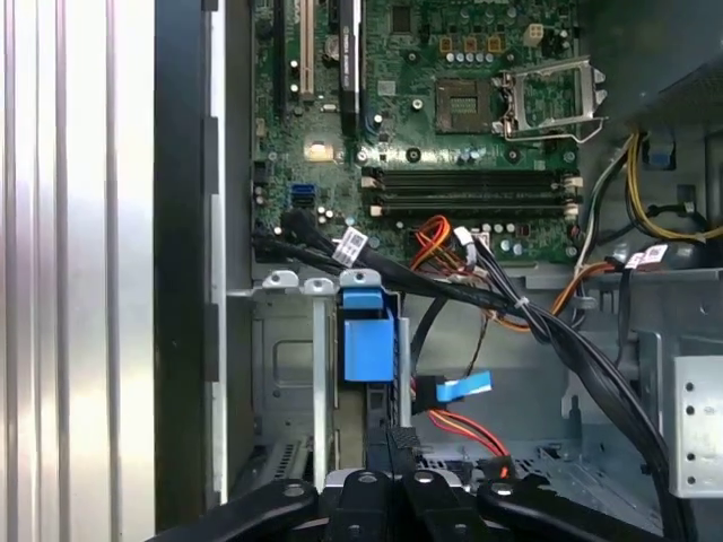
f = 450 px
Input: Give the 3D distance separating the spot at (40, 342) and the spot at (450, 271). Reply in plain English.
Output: distance from the spot at (40, 342) to the spot at (450, 271) is roughly 32.0 cm
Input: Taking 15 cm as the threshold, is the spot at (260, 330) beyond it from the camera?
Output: Yes
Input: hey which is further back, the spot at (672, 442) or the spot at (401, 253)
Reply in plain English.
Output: Of the spot at (672, 442) and the spot at (401, 253), the more remote from the camera is the spot at (401, 253).
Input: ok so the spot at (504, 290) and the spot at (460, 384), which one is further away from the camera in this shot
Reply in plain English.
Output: Given the spot at (504, 290) and the spot at (460, 384), the farther one from the lens is the spot at (504, 290).
